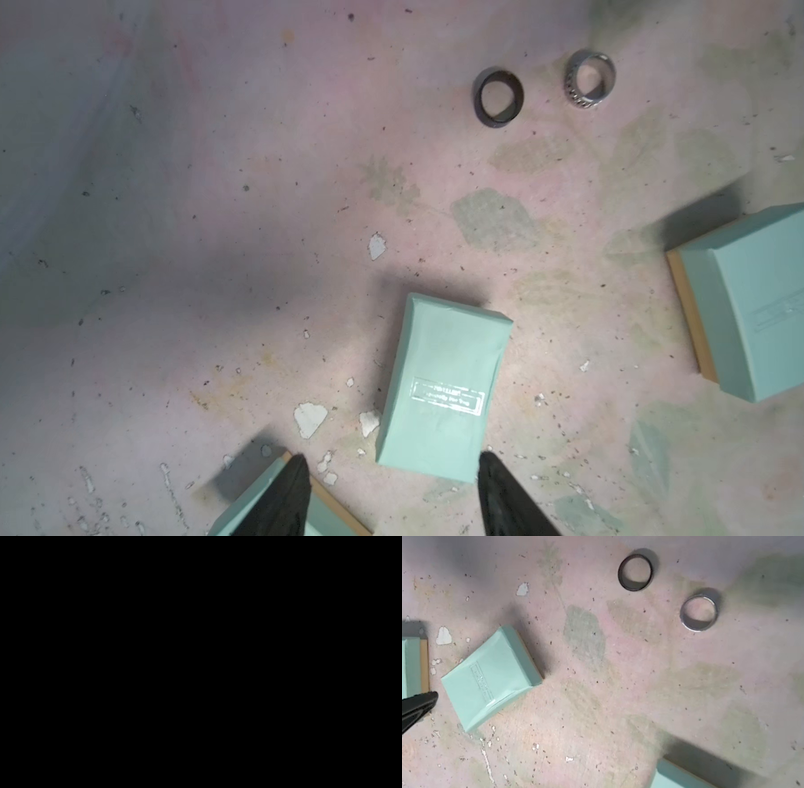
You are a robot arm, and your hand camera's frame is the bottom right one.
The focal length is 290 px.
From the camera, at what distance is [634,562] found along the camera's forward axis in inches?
8.51

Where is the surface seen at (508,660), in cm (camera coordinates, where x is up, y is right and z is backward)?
(0.1, -7.4, -21.9)

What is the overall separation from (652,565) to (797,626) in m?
0.089

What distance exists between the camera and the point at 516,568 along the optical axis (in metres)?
0.240

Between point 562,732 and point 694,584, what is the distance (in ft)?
0.469

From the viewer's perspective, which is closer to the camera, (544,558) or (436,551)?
(544,558)

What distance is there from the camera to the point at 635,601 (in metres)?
0.219

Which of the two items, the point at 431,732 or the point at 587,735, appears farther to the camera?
the point at 431,732

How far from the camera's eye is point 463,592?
25.6 centimetres

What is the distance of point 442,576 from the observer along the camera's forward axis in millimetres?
260

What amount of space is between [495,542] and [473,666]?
10.4 cm

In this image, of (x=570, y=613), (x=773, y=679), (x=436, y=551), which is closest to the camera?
(x=773, y=679)

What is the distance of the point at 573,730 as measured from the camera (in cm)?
24.3

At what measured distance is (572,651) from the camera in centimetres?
23.5

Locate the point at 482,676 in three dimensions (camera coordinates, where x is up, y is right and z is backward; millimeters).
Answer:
(-12, -98, -226)

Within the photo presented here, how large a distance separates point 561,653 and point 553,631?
18mm

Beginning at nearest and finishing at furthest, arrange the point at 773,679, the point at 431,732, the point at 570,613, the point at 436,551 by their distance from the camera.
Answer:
the point at 773,679
the point at 570,613
the point at 436,551
the point at 431,732

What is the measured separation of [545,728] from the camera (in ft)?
0.820

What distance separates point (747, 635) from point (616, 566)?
0.093 meters

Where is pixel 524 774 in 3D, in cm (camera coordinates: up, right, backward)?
(-9.5, -7.3, -26.1)

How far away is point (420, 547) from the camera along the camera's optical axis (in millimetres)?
263

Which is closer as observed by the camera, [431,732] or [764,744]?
[764,744]

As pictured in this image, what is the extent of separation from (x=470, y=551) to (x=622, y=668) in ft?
0.553
